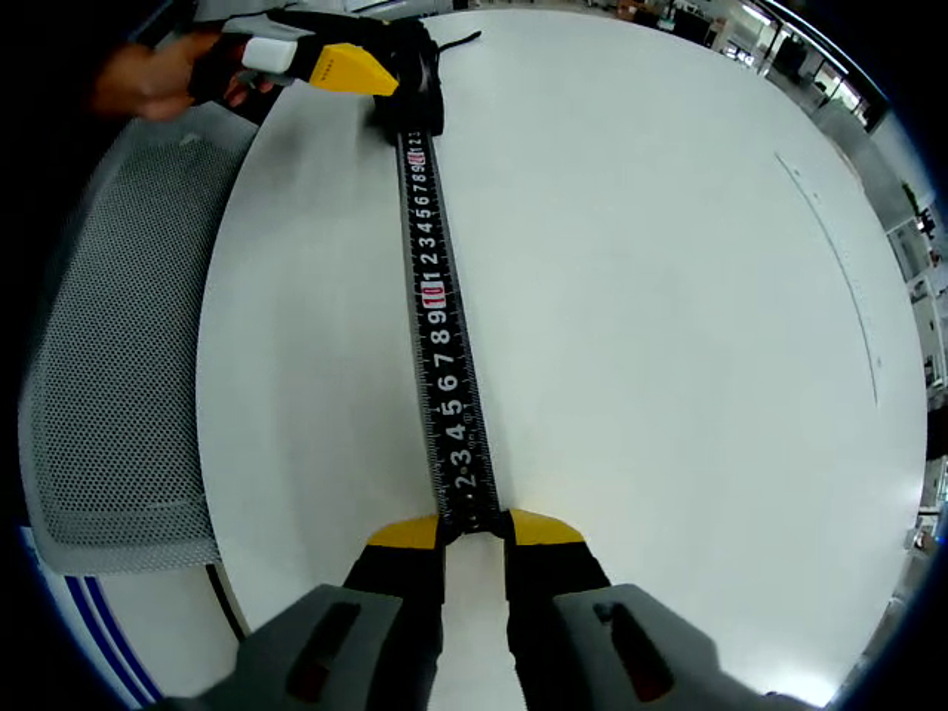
* **width of the tape measure at (452, 418):** 23 millimetres
* **camera-to-tape measure at (452, 418) distance:** 123 millimetres
